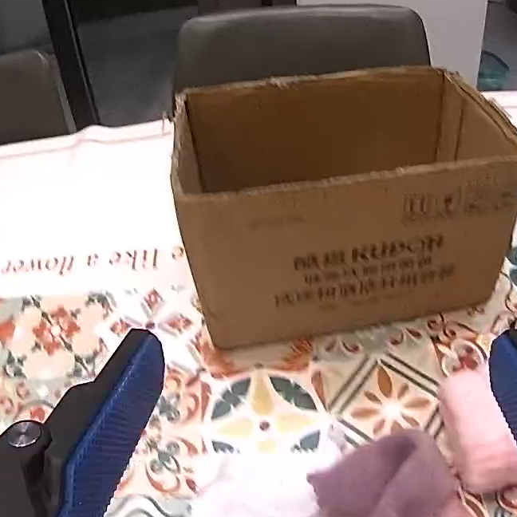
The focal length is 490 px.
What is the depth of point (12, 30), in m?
1.348
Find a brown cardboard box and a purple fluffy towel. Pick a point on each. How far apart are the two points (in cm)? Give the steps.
Brown cardboard box: at (342, 200), depth: about 29.0 cm
Purple fluffy towel: at (387, 492), depth: about 24.7 cm
Gap across the image: about 17.0 cm
Depth gap = 29.0 - 24.7 = 4.3 cm
Distance = sqrt(gap across the image^2 + depth gap^2) = sqrt(17.0^2 + 4.3^2) = 17.5 cm
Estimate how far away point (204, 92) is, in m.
0.382
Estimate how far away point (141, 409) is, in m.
0.096
